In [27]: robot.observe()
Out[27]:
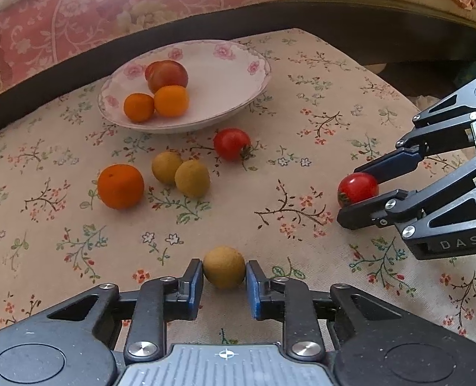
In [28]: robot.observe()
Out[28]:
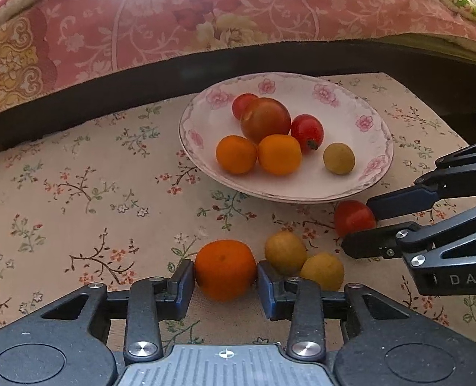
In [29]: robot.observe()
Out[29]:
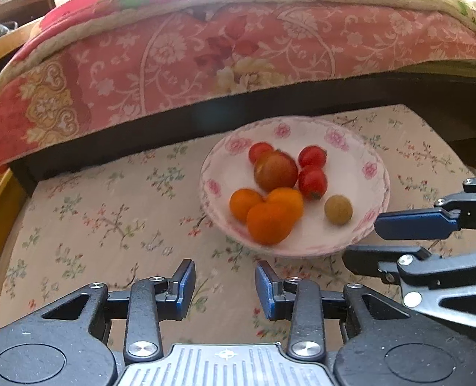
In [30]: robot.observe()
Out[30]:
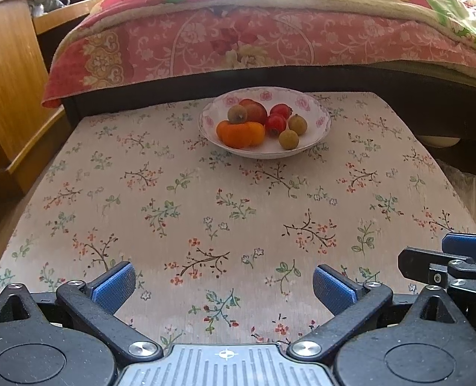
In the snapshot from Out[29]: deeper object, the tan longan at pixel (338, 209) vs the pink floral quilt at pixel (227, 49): The pink floral quilt.
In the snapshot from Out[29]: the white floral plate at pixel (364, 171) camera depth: 264 millimetres.
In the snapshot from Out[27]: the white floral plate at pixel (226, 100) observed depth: 275 millimetres.
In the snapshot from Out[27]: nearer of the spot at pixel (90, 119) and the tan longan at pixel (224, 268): The tan longan at pixel (224, 268).
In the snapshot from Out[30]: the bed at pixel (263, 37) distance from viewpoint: 426 millimetres.
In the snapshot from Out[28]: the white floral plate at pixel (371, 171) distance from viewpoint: 194 millimetres.
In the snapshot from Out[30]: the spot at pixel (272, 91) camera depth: 431 millimetres.
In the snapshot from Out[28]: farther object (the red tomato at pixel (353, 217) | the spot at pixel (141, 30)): The spot at pixel (141, 30).
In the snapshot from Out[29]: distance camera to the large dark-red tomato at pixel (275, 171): 250 millimetres.
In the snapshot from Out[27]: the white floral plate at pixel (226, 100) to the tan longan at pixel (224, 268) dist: 188 millimetres.
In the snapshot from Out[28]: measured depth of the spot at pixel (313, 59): 330 millimetres.
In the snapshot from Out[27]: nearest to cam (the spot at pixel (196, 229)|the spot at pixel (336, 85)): The spot at pixel (196, 229).
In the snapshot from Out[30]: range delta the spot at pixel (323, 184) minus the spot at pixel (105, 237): 43 millimetres.
